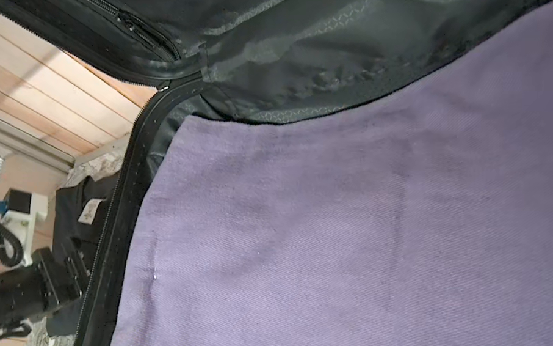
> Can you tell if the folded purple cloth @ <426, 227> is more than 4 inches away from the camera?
yes
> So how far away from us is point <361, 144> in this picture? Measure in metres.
It's about 0.298 metres away.
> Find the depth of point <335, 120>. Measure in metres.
I'd estimate 0.325 metres.
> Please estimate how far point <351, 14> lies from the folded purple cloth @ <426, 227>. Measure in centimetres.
roughly 13.4 centimetres
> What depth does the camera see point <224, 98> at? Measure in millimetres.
Its depth is about 362 millimetres.
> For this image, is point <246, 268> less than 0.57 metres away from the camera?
yes
